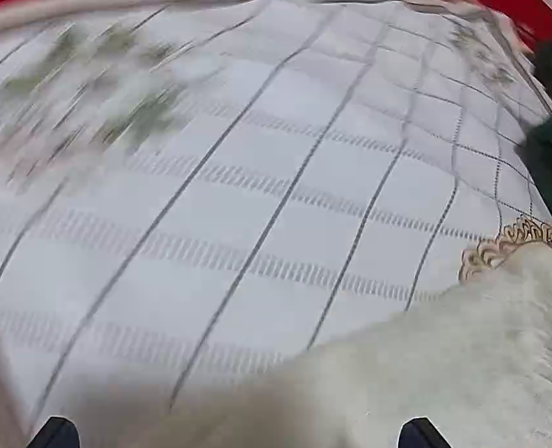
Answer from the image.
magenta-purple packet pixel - No magenta-purple packet in view
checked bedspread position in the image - x=232, y=202
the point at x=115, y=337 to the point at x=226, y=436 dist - 0.077 meters
